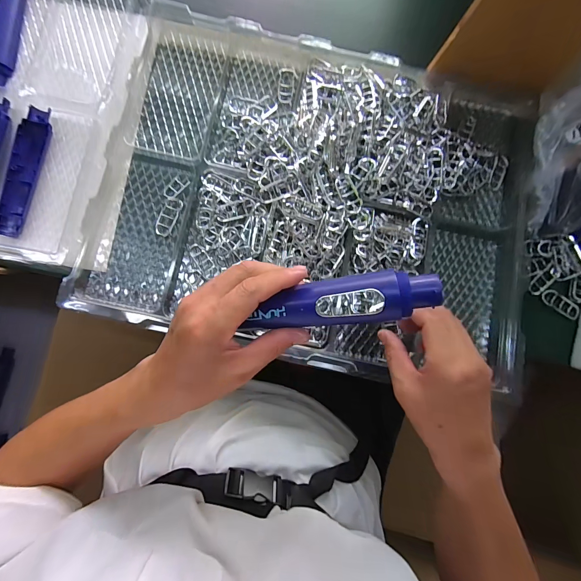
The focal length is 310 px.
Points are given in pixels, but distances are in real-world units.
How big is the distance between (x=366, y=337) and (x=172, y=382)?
257mm

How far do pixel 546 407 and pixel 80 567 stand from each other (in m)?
1.132

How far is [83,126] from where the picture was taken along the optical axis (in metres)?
0.391

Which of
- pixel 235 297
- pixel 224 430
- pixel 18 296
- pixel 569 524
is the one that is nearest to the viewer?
pixel 235 297

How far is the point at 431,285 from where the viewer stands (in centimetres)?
23.8

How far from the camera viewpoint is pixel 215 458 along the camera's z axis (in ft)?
1.167

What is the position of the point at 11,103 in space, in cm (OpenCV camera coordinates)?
(-36.8, -24.6, 37.2)

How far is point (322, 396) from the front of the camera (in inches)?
24.77

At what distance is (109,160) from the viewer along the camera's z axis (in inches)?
14.78

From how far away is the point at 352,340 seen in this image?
416 millimetres

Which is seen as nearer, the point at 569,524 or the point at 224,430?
the point at 224,430

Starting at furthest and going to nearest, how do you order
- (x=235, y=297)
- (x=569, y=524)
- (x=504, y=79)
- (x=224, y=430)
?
1. (x=569, y=524)
2. (x=504, y=79)
3. (x=224, y=430)
4. (x=235, y=297)

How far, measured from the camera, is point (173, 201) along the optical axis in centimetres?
39.6

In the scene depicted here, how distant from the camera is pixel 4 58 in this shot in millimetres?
381

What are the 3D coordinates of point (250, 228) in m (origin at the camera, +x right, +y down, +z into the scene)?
(-0.053, -0.080, 0.395)

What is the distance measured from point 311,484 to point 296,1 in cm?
73.3

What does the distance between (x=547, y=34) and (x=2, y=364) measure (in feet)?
3.531

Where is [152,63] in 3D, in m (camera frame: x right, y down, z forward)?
(-0.196, -0.320, 0.413)

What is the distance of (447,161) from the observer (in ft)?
1.461

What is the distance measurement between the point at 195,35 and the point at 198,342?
46.2cm

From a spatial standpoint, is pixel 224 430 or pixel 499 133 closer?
pixel 224 430

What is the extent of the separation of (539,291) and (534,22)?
324 mm

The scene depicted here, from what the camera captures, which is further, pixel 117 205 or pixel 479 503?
pixel 117 205
